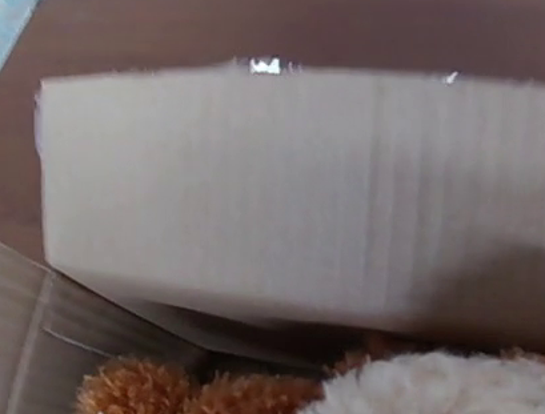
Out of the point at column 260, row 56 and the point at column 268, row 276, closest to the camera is the point at column 268, row 276.
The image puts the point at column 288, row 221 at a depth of 0.152 m.
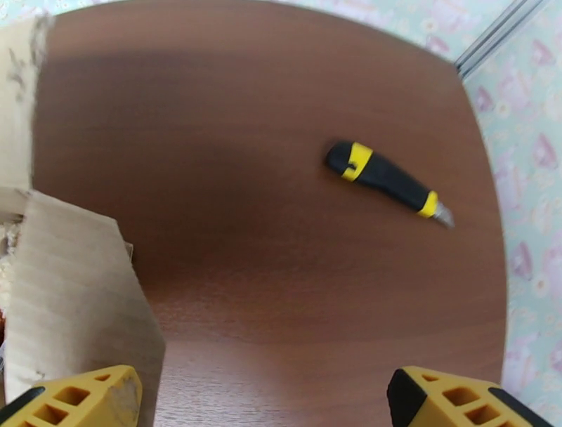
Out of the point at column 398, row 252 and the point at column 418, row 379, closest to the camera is the point at column 418, row 379.
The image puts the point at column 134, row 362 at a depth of 0.096 m.
